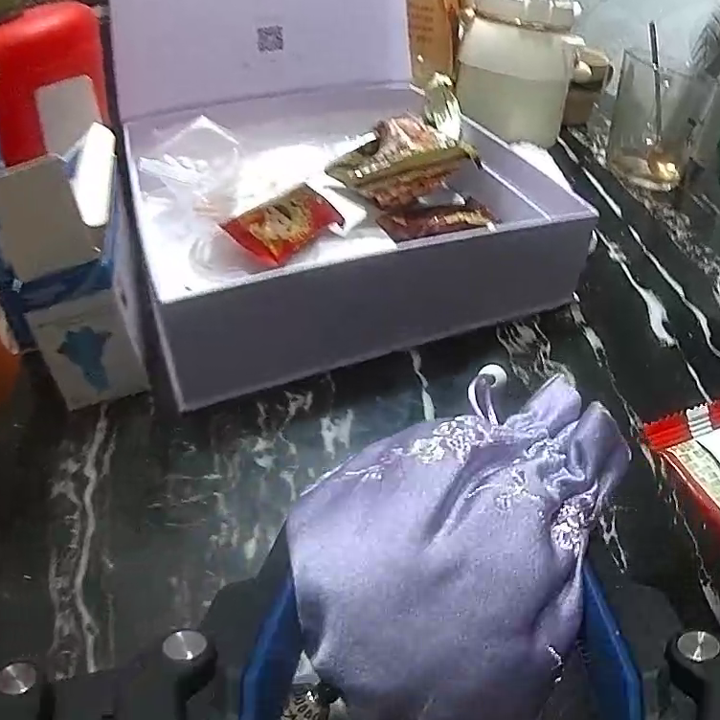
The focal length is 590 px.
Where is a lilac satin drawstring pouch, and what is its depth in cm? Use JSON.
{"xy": [448, 575], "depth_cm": 8.6}
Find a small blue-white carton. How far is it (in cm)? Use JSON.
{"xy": [75, 269], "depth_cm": 19.0}
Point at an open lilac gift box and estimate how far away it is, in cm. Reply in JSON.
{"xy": [362, 269], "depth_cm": 24.0}
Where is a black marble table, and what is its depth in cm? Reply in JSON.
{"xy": [209, 499], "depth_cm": 21.2}
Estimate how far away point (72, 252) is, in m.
0.185
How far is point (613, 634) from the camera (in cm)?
8.1
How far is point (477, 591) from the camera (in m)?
0.086
